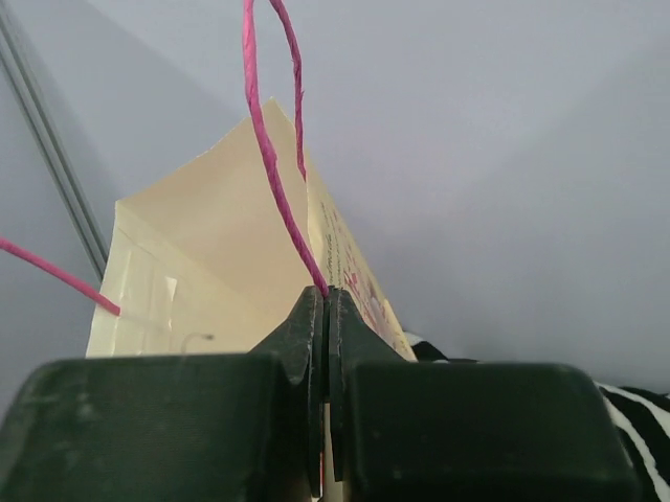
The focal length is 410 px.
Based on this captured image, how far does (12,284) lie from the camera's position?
28.10 inches

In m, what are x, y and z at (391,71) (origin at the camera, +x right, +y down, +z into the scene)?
(0.067, -0.220, 0.501)

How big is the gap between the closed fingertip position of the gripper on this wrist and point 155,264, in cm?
15.9

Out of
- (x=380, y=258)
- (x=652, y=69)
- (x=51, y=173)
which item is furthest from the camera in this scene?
(x=51, y=173)

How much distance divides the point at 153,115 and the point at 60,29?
19.8 cm

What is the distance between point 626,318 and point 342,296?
562 mm

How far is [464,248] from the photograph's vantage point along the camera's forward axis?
0.575m

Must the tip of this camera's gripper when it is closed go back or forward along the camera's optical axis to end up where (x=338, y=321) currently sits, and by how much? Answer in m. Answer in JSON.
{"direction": "back", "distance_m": 0.042}

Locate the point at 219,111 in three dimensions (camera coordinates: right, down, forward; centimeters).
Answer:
(-17.4, -20.6, 60.5)

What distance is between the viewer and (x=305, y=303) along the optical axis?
0.126 m

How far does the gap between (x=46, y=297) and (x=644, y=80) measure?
0.971 m

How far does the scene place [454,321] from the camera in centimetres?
63.8

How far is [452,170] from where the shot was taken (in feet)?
1.744

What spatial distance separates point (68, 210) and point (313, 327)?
864 millimetres

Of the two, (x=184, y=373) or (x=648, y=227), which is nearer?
(x=184, y=373)

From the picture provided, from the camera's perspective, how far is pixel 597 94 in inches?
17.12

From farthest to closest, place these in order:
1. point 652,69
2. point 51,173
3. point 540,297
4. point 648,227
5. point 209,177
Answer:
point 51,173 → point 540,297 → point 648,227 → point 652,69 → point 209,177

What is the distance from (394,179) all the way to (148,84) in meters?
0.410

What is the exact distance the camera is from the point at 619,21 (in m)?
0.401

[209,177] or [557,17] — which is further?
[557,17]

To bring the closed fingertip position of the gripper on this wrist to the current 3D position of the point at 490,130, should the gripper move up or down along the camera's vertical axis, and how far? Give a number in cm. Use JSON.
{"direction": "up", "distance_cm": 16.3}

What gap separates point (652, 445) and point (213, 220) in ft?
0.896

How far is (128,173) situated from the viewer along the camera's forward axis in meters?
0.735

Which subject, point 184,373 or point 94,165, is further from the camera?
point 94,165

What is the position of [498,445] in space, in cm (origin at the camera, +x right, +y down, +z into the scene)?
(1.2, 1.5, 3.1)

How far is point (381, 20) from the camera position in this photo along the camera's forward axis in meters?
0.478

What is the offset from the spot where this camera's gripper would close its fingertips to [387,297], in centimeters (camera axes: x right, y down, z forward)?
(8.5, 5.8, 51.3)
